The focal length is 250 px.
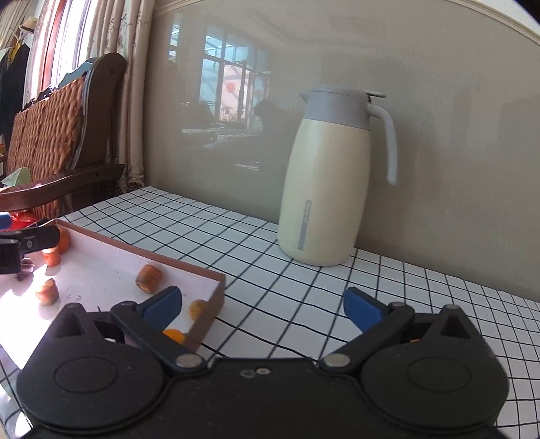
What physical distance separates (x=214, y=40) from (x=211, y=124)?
221mm

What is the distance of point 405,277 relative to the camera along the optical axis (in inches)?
14.80

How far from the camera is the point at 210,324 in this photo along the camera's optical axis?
25.4cm

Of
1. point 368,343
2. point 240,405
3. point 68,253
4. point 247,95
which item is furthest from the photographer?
point 247,95

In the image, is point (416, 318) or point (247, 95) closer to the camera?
point (416, 318)

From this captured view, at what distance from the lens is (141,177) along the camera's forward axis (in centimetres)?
69.1

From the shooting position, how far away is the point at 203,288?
27.9 centimetres

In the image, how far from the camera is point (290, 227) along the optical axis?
0.385 metres

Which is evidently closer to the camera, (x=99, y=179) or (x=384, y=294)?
(x=384, y=294)

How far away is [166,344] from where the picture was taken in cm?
6.2

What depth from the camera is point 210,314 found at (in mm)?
244

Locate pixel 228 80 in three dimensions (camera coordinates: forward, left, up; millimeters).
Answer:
(492, 79, 334)

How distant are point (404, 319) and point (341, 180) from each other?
28.2 centimetres

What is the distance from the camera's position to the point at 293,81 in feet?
1.425

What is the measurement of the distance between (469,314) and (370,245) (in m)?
0.244

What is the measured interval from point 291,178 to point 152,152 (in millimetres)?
494

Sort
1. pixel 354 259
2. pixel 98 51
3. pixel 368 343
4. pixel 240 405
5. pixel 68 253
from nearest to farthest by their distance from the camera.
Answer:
1. pixel 240 405
2. pixel 368 343
3. pixel 68 253
4. pixel 354 259
5. pixel 98 51

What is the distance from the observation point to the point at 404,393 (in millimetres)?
40

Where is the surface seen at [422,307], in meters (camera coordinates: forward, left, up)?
(0.306, -0.233, -0.115)

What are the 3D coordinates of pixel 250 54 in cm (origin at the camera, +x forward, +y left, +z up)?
(44.9, 3.0, 37.7)

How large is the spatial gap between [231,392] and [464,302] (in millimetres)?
446

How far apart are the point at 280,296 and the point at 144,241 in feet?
0.818

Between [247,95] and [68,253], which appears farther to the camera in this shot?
[247,95]
